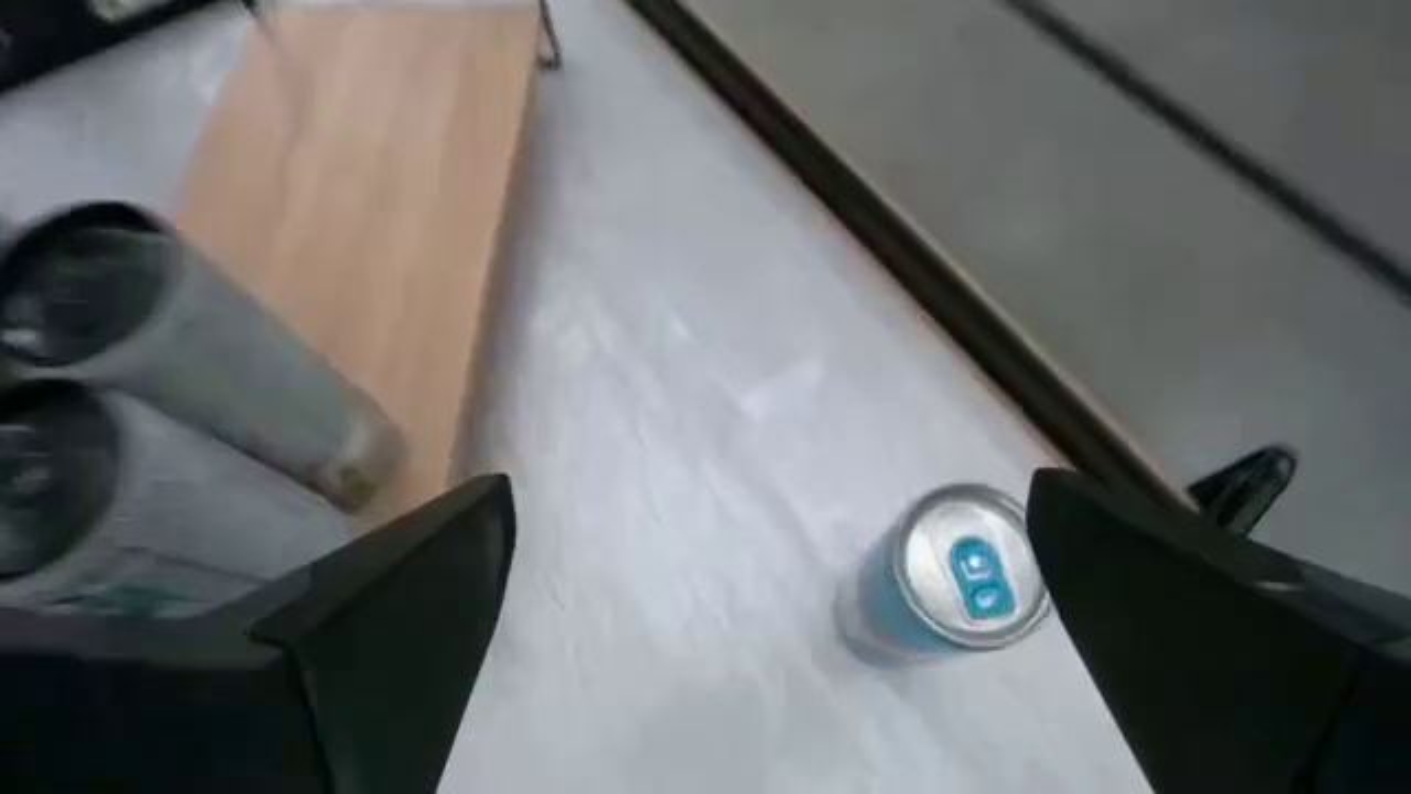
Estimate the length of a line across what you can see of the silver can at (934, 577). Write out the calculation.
Real span: about 4.7 cm
Endpoints: (916, 504), (953, 649)
Span in the image = sqrt((953 - 916)^2 + (649 - 504)^2) = 150 px
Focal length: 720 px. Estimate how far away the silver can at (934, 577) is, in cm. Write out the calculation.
Distance from the camera = focal length * real span / span in the image = 720 * 4.7 / 150 = 22.6 cm
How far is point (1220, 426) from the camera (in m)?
1.261
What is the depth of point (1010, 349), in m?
0.392
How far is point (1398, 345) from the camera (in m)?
1.312
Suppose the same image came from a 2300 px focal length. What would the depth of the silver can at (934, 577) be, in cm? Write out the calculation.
Distance from the camera = focal length * real span / span in the image = 2300 * 4.7 / 150 = 72.1 cm
